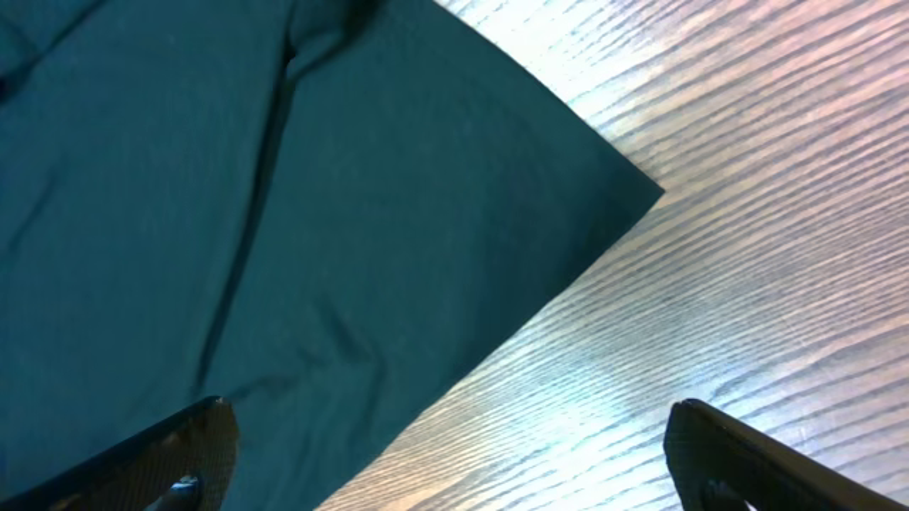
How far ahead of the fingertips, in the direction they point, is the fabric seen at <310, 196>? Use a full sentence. The remaining forward travel before the fingers are even with the fabric is 7.2 inches.
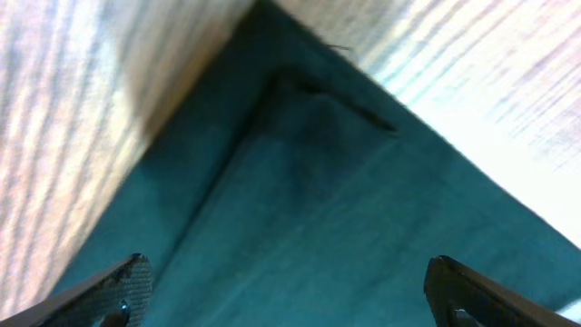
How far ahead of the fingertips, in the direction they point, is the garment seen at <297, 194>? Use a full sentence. The remaining forward travel before the fingers are even with the garment is 2.9 inches.
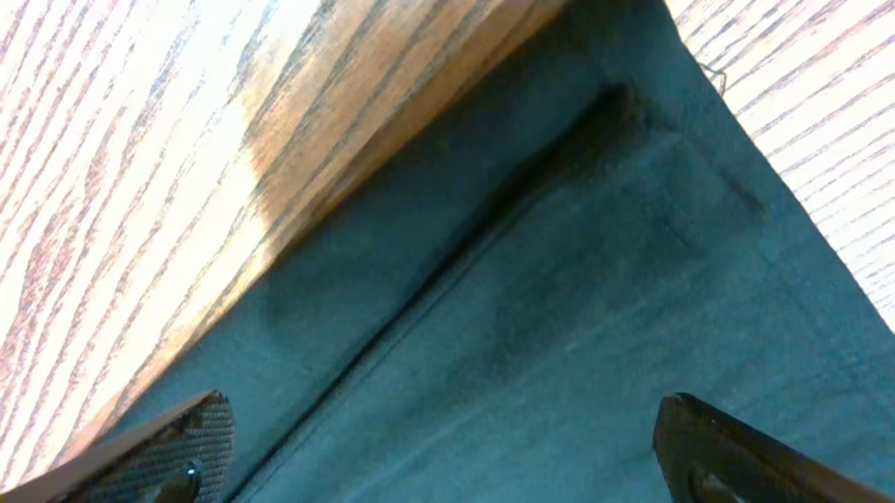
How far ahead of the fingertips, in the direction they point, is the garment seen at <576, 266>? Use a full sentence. The remaining forward travel before the fingers are even with the garment is 2.7 inches.
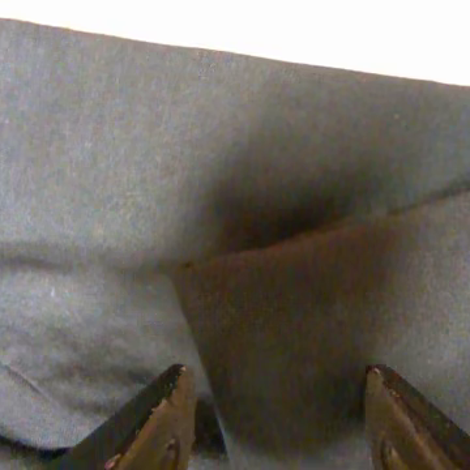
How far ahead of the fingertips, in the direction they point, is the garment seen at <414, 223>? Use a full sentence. The remaining forward travel before the fingers are even with the garment seen at <414, 223> is 1.1 inches.
